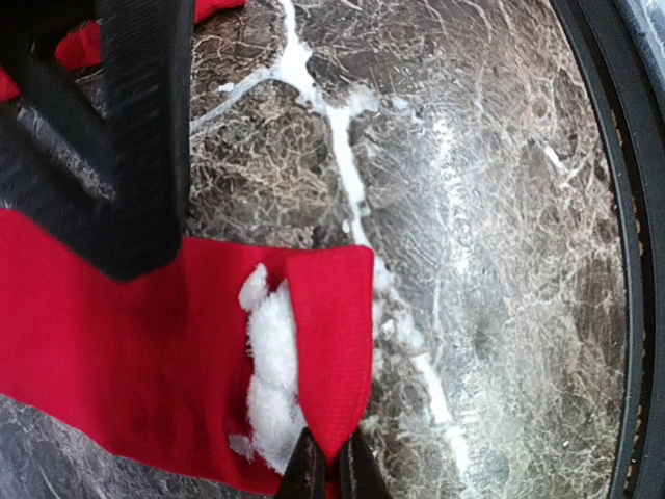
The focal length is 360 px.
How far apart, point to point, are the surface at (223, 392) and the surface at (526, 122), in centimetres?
That's roughly 13.1 cm.
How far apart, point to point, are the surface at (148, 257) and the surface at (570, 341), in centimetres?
That's roughly 12.5 cm.
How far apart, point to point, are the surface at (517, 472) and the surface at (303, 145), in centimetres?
That's roughly 13.2 cm.
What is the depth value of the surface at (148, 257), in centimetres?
The depth is 6.2 cm.
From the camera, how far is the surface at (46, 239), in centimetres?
I'd say 10.7 cm.
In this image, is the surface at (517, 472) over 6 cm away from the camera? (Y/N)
Y
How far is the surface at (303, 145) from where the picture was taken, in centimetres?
Somewhere near 10.6 cm.
